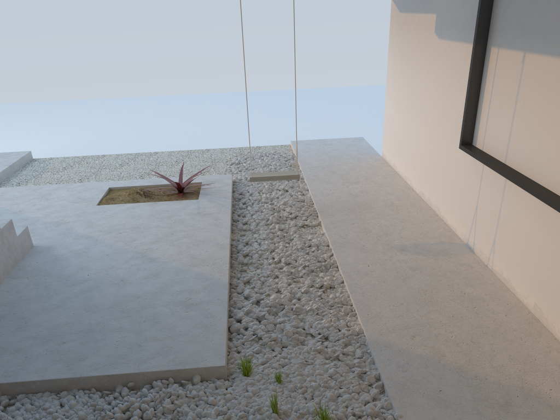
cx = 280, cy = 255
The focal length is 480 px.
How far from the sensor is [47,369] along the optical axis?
2.63m

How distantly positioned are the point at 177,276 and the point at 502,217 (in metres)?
2.31

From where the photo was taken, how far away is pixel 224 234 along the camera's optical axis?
4098mm

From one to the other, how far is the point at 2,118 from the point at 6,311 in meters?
12.3

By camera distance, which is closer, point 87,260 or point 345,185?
point 87,260

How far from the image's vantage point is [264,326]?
120 inches

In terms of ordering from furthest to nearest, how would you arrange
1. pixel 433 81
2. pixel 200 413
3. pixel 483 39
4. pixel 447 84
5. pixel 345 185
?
pixel 345 185
pixel 433 81
pixel 447 84
pixel 483 39
pixel 200 413

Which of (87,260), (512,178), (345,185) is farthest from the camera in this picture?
(345,185)

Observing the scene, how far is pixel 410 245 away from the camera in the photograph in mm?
3931

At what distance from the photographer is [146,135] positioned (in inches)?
424

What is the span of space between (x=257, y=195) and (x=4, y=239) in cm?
245

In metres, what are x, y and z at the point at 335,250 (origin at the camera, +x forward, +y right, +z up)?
(3.89, 0.45, 0.04)

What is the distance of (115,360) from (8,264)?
5.07ft

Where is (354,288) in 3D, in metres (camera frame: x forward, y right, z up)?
(3.37, 0.52, -0.23)

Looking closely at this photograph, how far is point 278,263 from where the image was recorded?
12.6 ft

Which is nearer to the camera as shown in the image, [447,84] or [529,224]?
[529,224]

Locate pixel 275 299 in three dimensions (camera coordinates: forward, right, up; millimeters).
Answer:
(3300, -28, -299)

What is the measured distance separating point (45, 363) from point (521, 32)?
3.38 meters

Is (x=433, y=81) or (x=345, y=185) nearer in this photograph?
(x=433, y=81)

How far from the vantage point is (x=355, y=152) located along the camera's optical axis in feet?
21.0

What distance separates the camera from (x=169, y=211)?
4.61 m

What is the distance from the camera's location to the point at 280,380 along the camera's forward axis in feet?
8.50

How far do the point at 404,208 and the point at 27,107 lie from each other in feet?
45.6
